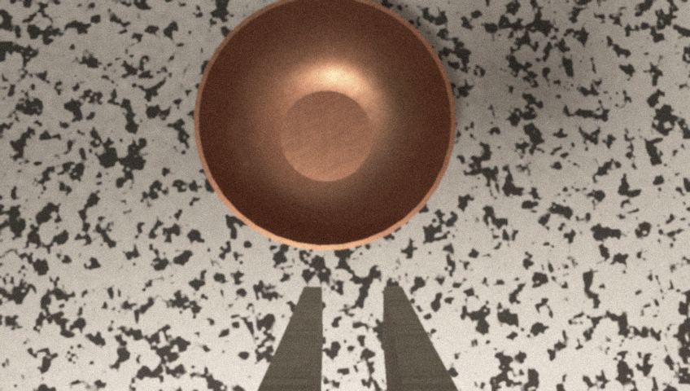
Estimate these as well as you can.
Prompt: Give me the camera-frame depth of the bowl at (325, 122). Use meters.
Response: Somewhere near 0.432 m.

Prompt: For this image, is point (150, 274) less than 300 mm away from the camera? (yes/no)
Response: no

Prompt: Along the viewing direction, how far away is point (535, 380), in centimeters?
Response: It's about 42.1 cm away.

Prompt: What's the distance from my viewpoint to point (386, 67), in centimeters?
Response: Roughly 41.9 cm from the viewpoint.

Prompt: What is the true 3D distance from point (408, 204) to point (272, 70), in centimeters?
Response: About 13.3 cm, straight-line.

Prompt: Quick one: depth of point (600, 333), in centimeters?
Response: It's about 42.5 cm away.

